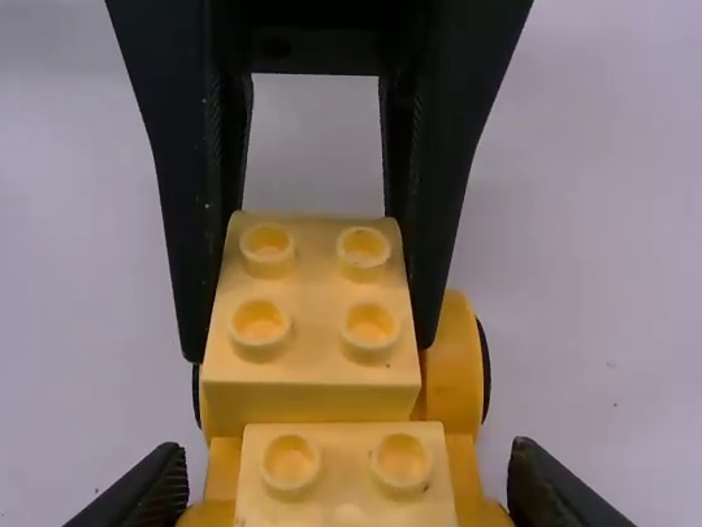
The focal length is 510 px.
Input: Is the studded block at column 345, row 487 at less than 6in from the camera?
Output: yep
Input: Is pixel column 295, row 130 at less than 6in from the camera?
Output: nope
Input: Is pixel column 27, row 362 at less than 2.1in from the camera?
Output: nope
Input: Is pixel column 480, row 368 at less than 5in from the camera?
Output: yep
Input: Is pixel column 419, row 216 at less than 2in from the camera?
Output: nope
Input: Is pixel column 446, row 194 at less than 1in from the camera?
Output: nope
